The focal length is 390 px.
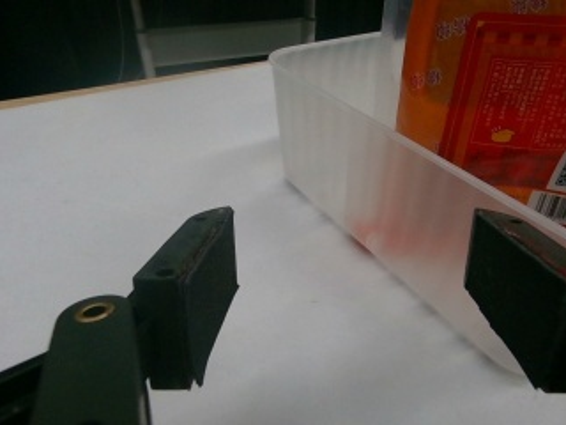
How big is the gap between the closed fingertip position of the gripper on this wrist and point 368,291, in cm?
11.8

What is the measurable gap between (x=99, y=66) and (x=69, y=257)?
1594mm

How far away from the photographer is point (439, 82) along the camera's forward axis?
190 millimetres

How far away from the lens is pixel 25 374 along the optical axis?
0.202 ft

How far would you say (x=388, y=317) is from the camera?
206 mm

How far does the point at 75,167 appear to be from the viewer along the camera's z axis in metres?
0.317

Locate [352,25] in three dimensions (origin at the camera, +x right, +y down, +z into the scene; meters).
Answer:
(0.359, -0.956, 1.938)

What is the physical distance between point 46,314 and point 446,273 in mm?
208

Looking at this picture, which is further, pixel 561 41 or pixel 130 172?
pixel 130 172

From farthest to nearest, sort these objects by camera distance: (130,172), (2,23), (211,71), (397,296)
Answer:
(2,23) → (211,71) → (130,172) → (397,296)

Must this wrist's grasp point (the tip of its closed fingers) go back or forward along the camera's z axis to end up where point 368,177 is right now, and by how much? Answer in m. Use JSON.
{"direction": "forward", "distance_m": 0.094}

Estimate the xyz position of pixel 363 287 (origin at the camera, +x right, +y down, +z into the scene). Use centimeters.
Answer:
(4.7, 4.4, 22.2)

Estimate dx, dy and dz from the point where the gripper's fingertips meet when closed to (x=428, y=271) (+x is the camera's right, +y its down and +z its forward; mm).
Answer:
(57, 23, 83)

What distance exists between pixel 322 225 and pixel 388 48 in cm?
16.0

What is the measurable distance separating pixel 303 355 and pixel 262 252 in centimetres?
7.4

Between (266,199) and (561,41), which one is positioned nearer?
(561,41)

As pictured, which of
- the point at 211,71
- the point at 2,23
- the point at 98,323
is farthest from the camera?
the point at 2,23

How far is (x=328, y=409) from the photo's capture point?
17.0 cm

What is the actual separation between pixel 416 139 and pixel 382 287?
8.7 centimetres

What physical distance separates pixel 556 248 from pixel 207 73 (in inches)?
17.96

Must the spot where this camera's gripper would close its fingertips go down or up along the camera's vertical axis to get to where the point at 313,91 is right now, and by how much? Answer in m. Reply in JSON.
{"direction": "up", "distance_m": 0.076}

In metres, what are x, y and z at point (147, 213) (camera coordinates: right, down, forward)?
(-0.093, 0.001, 0.273)

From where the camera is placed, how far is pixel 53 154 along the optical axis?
33.0 centimetres

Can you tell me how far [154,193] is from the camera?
290 mm

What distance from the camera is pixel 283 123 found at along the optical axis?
0.869ft

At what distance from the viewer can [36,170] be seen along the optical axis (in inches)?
12.29

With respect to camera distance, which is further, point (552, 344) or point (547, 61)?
point (547, 61)
